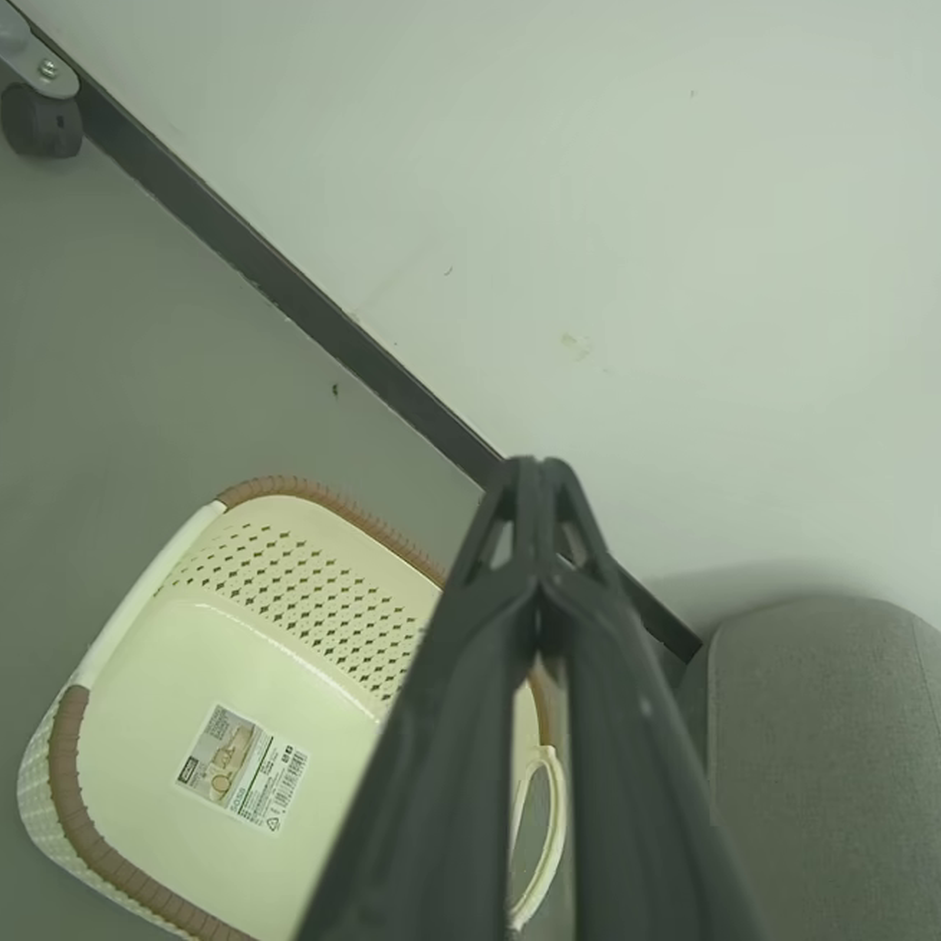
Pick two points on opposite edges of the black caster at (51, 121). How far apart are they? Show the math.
Real size ≈ 6.4 cm
Endpoints: (0, 121), (81, 121)
Size in pixels = 81 - 0 = 81 px
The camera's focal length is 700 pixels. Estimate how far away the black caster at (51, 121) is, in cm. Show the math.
Distance from the camera = focal length * real size / size in pixels = 700 * 6.4 / 81 = 55.3 cm
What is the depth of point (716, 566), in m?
0.806
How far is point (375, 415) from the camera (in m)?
0.724
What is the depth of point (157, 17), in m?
0.530
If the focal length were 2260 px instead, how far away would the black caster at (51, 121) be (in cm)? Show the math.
Distance from the camera = focal length * real size / size in pixels = 2260 * 6.4 / 81 = 178.6 cm
